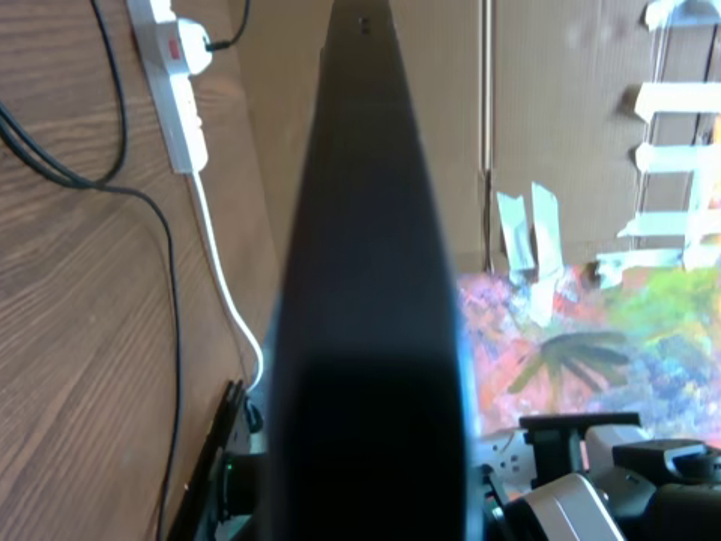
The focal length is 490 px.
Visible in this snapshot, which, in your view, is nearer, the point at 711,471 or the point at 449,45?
the point at 711,471

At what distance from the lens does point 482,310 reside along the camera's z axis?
1.08 metres

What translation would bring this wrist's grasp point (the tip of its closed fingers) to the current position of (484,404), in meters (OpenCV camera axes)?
(0.306, 0.297, 1.105)

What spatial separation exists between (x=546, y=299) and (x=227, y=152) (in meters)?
0.74

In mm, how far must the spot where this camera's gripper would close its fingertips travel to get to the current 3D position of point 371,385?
58

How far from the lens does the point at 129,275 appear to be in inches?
16.85

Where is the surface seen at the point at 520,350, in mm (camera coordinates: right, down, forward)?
(372, 186, 1131)

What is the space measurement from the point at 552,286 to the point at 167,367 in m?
0.84

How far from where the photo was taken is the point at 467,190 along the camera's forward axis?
967 millimetres

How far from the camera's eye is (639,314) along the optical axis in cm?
109.4

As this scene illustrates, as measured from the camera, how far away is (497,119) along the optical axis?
910mm

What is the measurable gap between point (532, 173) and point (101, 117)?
0.78 meters

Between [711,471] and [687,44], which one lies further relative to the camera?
[687,44]

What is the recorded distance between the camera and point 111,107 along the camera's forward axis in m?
0.42

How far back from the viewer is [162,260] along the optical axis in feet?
1.62

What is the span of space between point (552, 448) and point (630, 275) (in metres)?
0.70

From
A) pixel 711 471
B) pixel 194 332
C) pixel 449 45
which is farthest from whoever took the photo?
pixel 449 45

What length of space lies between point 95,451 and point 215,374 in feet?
0.83

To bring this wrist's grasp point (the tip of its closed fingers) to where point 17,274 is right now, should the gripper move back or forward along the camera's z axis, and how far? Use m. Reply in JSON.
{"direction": "forward", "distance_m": 0.201}

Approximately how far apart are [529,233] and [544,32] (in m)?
0.38

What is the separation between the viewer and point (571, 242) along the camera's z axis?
1017 millimetres

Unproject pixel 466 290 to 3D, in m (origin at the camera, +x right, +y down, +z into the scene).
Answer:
(0.231, 0.044, 1.064)

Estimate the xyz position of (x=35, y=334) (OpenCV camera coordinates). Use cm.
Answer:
(-20.5, 4.0, 30.6)

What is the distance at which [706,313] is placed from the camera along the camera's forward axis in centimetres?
109.4

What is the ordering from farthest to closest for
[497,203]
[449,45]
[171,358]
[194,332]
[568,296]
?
[568,296] → [497,203] → [449,45] → [194,332] → [171,358]

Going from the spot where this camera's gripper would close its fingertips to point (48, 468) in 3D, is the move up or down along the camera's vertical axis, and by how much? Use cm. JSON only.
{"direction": "down", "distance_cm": 9.1}

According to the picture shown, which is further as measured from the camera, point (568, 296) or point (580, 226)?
point (568, 296)
